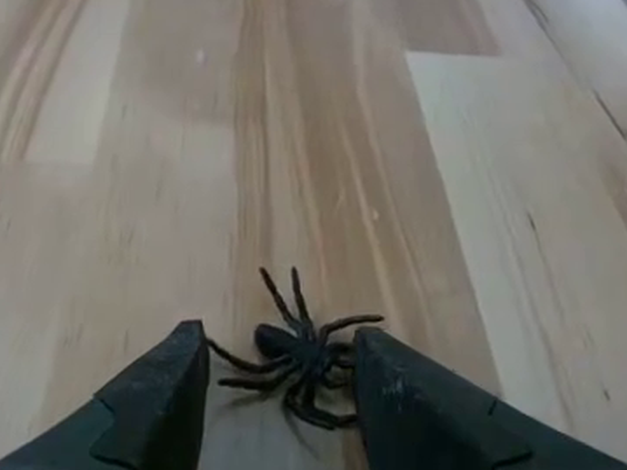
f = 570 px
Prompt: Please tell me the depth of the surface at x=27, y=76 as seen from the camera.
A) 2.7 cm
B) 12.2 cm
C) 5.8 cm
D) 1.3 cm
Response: B

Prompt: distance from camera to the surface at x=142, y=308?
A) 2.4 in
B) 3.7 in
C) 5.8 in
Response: B

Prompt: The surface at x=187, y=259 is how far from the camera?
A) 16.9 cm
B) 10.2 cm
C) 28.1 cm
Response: B

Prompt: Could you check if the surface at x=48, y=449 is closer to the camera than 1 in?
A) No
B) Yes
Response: A

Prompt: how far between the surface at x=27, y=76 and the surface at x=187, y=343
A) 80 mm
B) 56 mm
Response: A

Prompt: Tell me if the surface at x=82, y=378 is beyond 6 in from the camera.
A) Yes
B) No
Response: B

